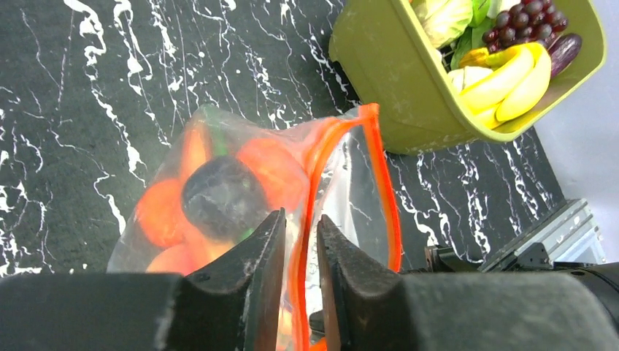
Input: What depth would a depth sensor at the camera report for the spot at [71, 257] (cm)? Roughly is fine. Use a full sentence.
Output: The spot at [71, 257] is at a depth of 31 centimeters.
Input: Tell me if the spot at [36, 178] is beyond 20 centimeters from the camera. (yes/no)
Output: yes
Input: distance the spot at [110, 162] and the spot at [381, 119]
Report lengths in cm. Roughly is fine. Use a full sentence.
Output: The spot at [110, 162] and the spot at [381, 119] sit about 34 centimeters from each other.
Input: What is the distance between the camera and the spot at [381, 119] (cm)? Roughly is fine. Use a full sentence.
Output: As far as I can tell, the spot at [381, 119] is 44 centimeters from the camera.
Input: Given the spot at [387, 143] and the spot at [579, 126], return the one farther from the camera. Use a full sentence.
Output: Between the spot at [387, 143] and the spot at [579, 126], the object deeper in the scene is the spot at [579, 126].
Input: Give me the depth of the spot at [153, 99]. Report lengths in cm. Roughly is fine. Use a full sentence.
Output: The spot at [153, 99] lies at roughly 36 centimeters from the camera.
Input: How far from the camera would you say the spot at [110, 162] is (cm)? Roughly is fine. Use a full sentence.
Output: Relative to the camera, the spot at [110, 162] sits at a depth of 33 centimeters.
